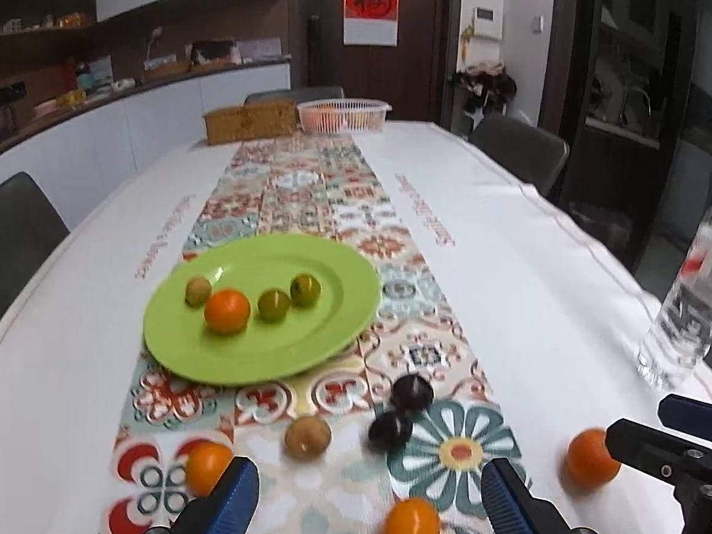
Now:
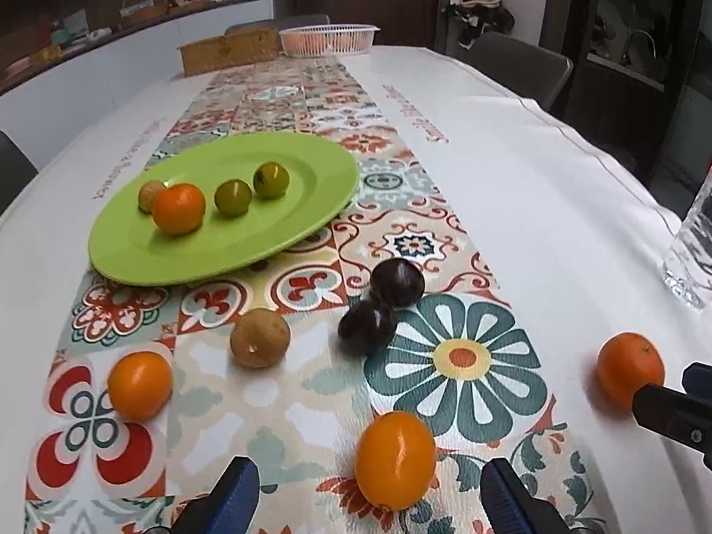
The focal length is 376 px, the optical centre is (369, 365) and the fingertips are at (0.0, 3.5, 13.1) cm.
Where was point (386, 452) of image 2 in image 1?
[406, 525]
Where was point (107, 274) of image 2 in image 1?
[164, 364]
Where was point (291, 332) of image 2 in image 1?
[332, 434]
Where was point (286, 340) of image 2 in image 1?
[328, 440]
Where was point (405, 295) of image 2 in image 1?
[418, 403]
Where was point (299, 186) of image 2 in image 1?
[329, 296]
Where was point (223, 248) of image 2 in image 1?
[268, 352]
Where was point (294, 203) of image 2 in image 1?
[325, 313]
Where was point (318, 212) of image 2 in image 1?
[347, 327]
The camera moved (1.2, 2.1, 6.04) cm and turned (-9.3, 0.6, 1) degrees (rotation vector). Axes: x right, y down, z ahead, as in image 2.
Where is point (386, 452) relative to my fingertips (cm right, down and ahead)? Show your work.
In image 1: (406, 525)
Lens distortion: too large to triangulate
Estimated depth ≈ 13.0 cm
Right of the camera = (x - centre x) · depth / focal length = (386 - 369) · 13.0 / 376 = 0.6 cm
Down from the camera = (y - centre y) · depth / focal length = (452 - 365) · 13.0 / 376 = 3.0 cm
From the fingertips = (right, down, depth) - fingertips = (0.6, 3.0, 13.0) - (0.0, 3.5, 13.1) = (0.6, -0.5, -0.1) cm
Between the fingers? yes
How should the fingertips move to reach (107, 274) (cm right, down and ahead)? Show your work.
In image 1: (164, 364)
Lens distortion: too large to triangulate
Estimated depth ≈ 19.4 cm
Right of the camera ≈ -16.9 cm
Down from the camera ≈ -5.8 cm
From the fingertips = (right, down, depth) - fingertips = (-16.9, -5.8, 19.4) - (0.0, 3.5, 13.1) = (-16.9, -9.3, 6.3) cm
Between the fingers? no
